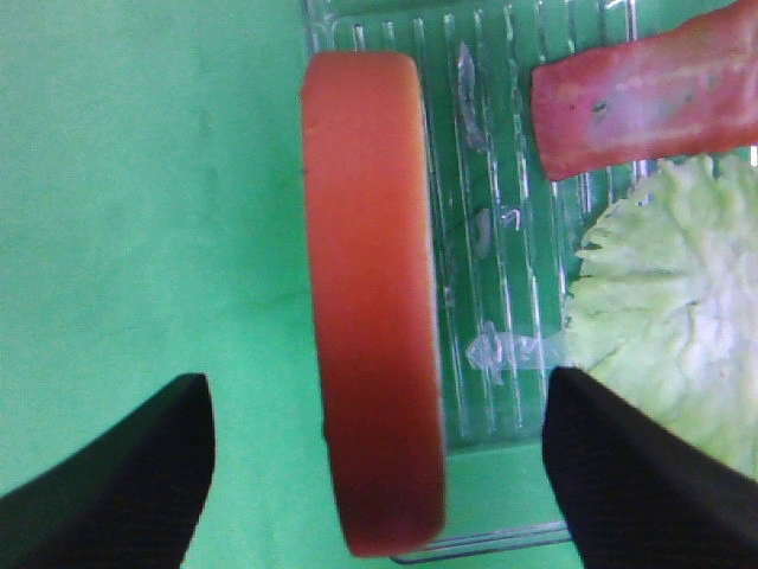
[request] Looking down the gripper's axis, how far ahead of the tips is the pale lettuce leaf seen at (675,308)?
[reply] approximately 3.5 inches
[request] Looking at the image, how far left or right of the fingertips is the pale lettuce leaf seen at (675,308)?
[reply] right by 4.3 inches
